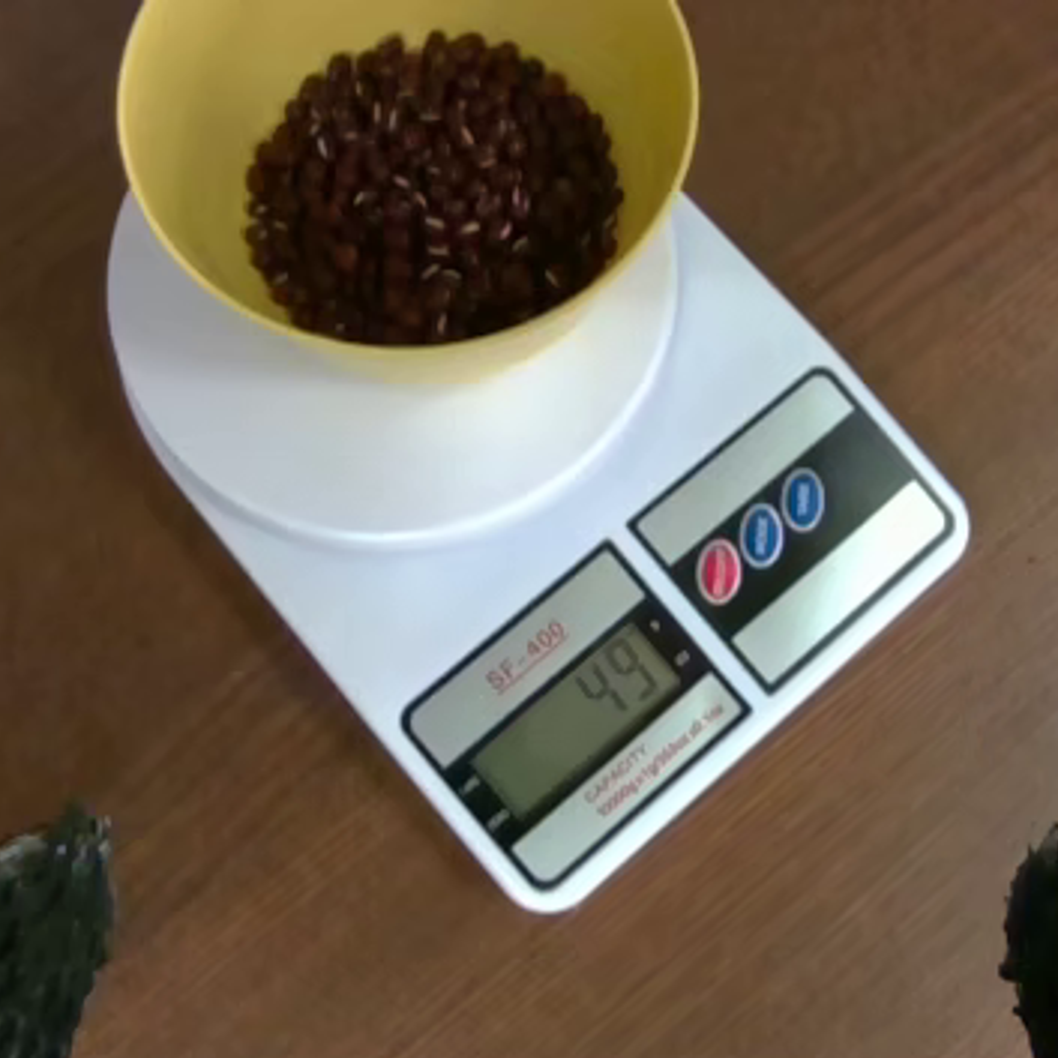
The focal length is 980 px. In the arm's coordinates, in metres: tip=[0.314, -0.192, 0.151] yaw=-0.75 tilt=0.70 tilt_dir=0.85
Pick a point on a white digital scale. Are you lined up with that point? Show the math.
White digital scale: at (585, 549)
Spot straight below the gripper: (582, 828)
Offset right in the picture ≈ 0.000 m
Offset up in the picture ≈ 0.066 m
Picture right, in the arm's axes = (cos(yaw), sin(yaw)) = (cos(-0.75), sin(-0.75)) = (0.732, -0.682)
Picture up, in the arm's axes = (-sin(yaw), cos(yaw)) = (0.682, 0.732)
Move = offset right * picture right + offset up * picture up = 0.000 * (0.732, -0.682) + 0.066 * (0.682, 0.732) = (0.045, 0.048) m
New position = tip + move = (0.314, -0.192) + (0.045, 0.048) = (0.359, -0.144) m
Distance to move = sqrt(0.045^2 + 0.048^2) = 0.066 m
Lined up (within 0.02 m)? 0.066 >= 0.02, so no
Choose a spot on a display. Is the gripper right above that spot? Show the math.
Display: at (618, 684)
Spot straight below the gripper: (582, 828)
Offset right in the picture ≈ 0.008 m
Offset up in the picture ≈ 0.034 m
Picture right, in the arm's axes = (cos(yaw), sin(yaw)) = (cos(-0.75), sin(-0.75)) = (0.732, -0.682)
Picture up, in the arm's axes = (-sin(yaw), cos(yaw)) = (0.682, 0.732)
Move = offset right * picture right + offset up * picture up = 0.008 * (0.732, -0.682) + 0.034 * (0.682, 0.732) = (0.029, 0.019) m
New position = tip + move = (0.314, -0.192) + (0.029, 0.019) = (0.343, -0.173) m
Distance to move = sqrt(0.029^2 + 0.019^2) = 0.035 m
Lined up (within 0.02 m)? 0.035 >= 0.02, so no
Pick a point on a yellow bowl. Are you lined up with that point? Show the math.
Yellow bowl: at (220, 58)
Spot straight below the gripper: (582, 828)
Offset right in the picture ≈ -0.083 m
Offset up in the picture ≈ 0.169 m
Picture right, in the arm's axes = (cos(yaw), sin(yaw)) = (cos(-0.75), sin(-0.75)) = (0.732, -0.682)
Picture up, in the arm's axes = (-sin(yaw), cos(yaw)) = (0.682, 0.732)
Move = offset right * picture right + offset up * picture up = -0.083 * (0.732, -0.682) + 0.169 * (0.682, 0.732) = (0.055, 0.180) m
New position = tip + move = (0.314, -0.192) + (0.055, 0.180) = (0.369, -0.012) m
Distance to move = sqrt(0.055^2 + 0.180^2) = 0.188 m
Lined up (within 0.02 m)? 0.188 >= 0.02, so no
